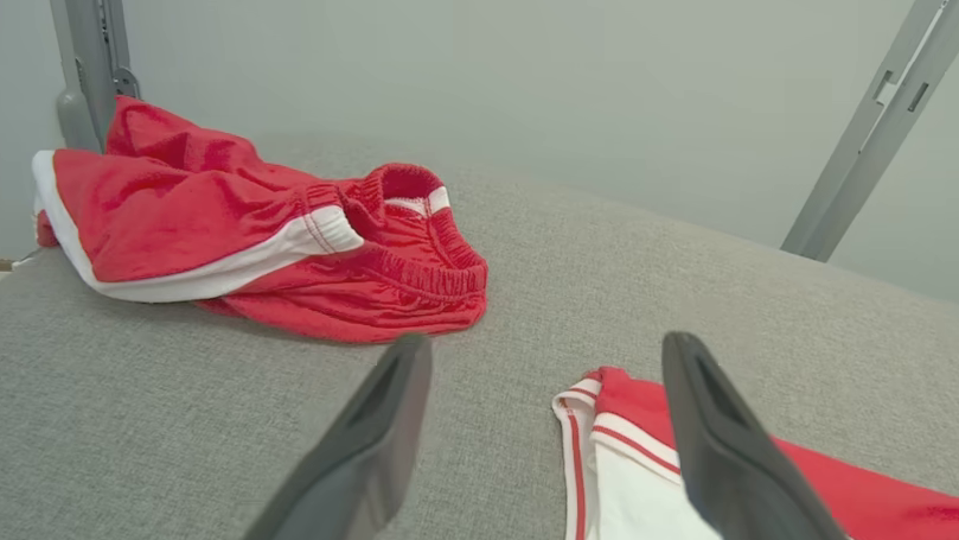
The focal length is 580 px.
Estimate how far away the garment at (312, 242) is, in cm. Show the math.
True size ~ 25.3 cm
Opposite edges: (34, 177), (485, 283)
Size in the image = sqrt((485 - 34)**2 + (283 - 177)**2) = 463 px
Distance = focal length * true size / size in the image = 580 * 25.3 / 463 = 31.7 cm
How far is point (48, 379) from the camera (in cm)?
24.5
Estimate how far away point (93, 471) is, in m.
0.22
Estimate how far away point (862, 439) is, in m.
0.32
